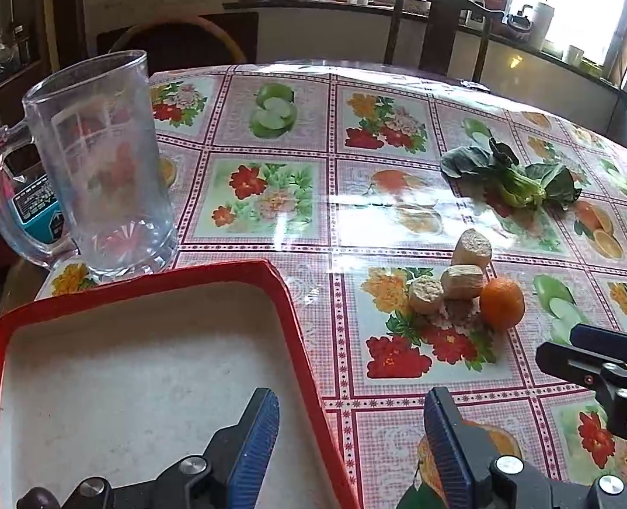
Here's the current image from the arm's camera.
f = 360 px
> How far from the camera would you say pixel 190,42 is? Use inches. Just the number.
52.1
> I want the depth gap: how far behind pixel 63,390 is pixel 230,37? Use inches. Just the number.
45.7
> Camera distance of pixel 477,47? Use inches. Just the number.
46.6
